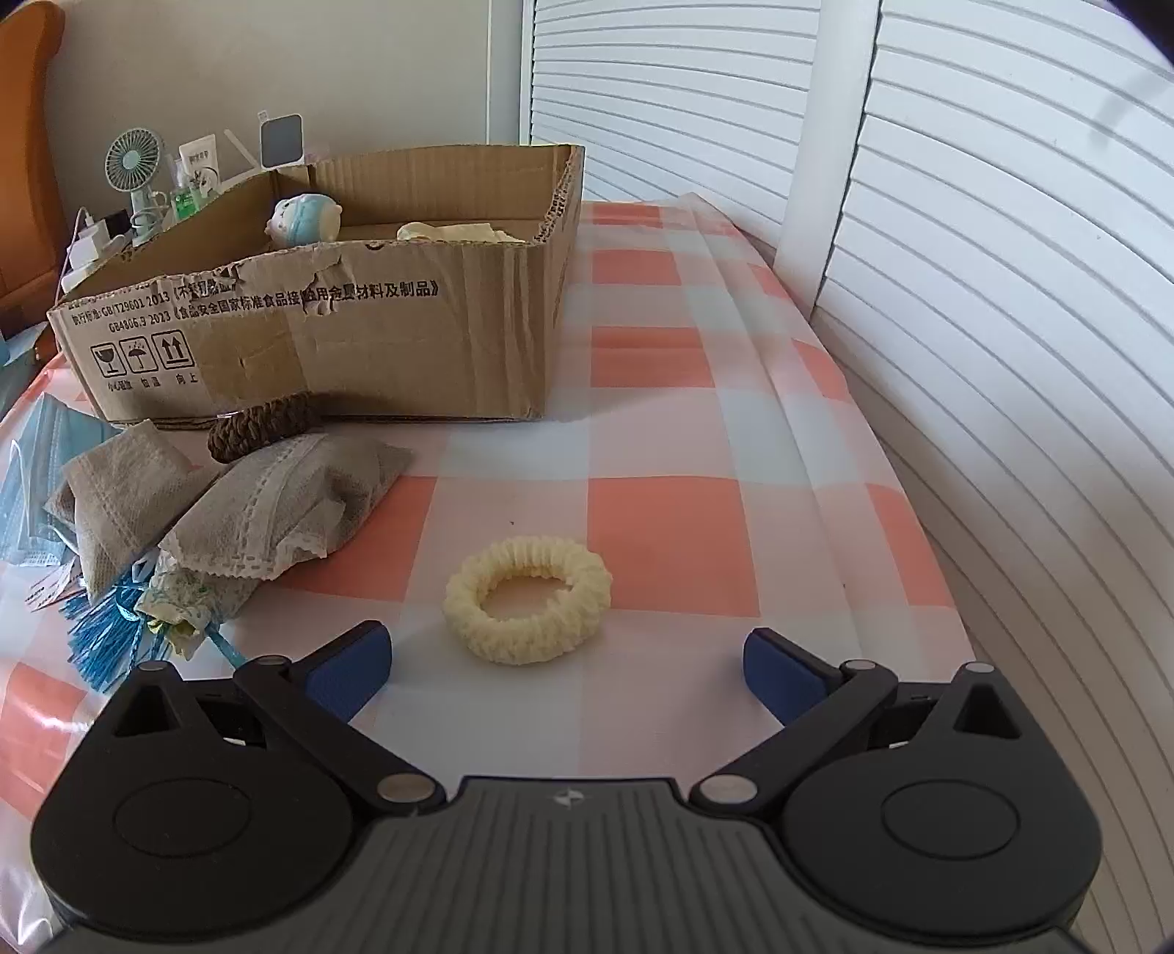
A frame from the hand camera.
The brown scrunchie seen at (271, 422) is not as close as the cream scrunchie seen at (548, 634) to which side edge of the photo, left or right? Right
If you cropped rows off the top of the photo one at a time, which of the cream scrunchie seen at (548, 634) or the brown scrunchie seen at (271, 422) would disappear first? The brown scrunchie
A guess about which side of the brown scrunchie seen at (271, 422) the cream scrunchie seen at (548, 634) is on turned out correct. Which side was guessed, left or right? Right
